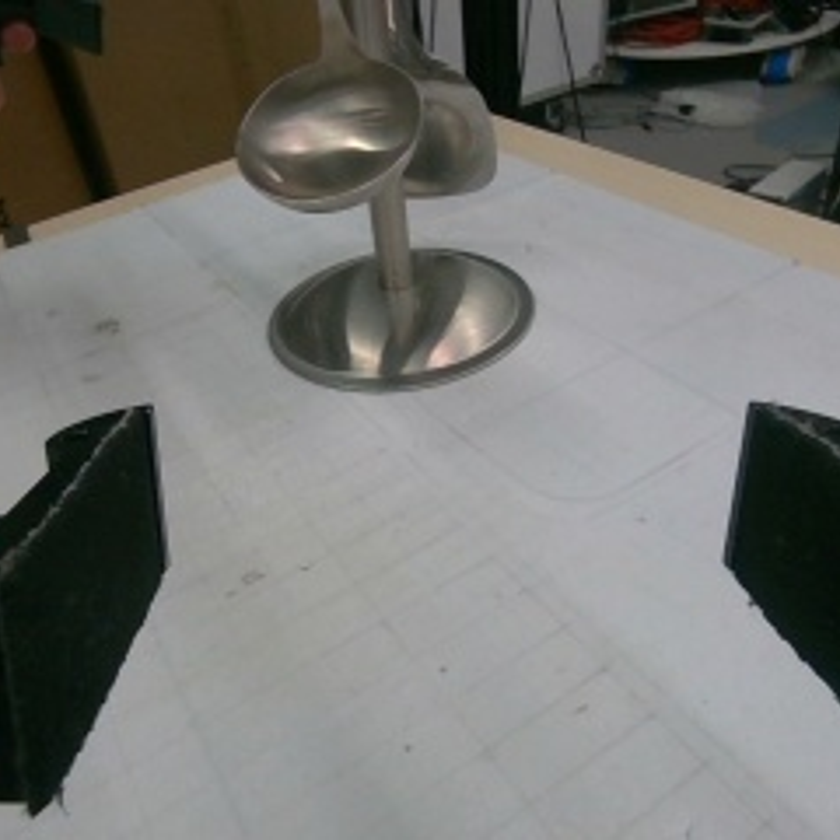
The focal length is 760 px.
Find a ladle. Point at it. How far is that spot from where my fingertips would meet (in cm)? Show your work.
Where the fingertips would meet: at (427, 463), depth ≈ 11.2 cm
Ladle: at (327, 131), depth ≈ 29.3 cm
Forward = object depth − fingertip depth = 29.3 − 11.2 = 18.1 cm
Right of the fingertips ≈ -2.4 cm
Down from the fingertips ≈ -11.8 cm
Distance = √(forward² + right² + down²) = √(18.1² + (-2.4)² + (-11.8)²) = 21.7 cm
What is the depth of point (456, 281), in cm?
43.1
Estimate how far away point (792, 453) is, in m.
0.087
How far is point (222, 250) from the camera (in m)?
0.527
